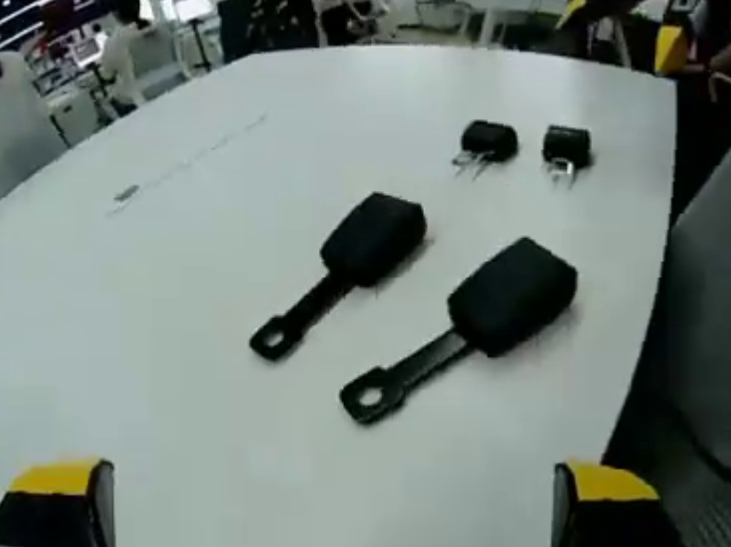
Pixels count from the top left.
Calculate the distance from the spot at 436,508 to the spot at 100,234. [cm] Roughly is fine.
Around 62 cm.
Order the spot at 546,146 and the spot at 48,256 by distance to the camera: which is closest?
The spot at 546,146, by the look of it.
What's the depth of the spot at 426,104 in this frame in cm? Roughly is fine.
It's roughly 49 cm from the lens.
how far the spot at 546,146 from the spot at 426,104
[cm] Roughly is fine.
Estimated: 21 cm.
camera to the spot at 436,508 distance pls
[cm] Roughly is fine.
I'd say 18 cm.
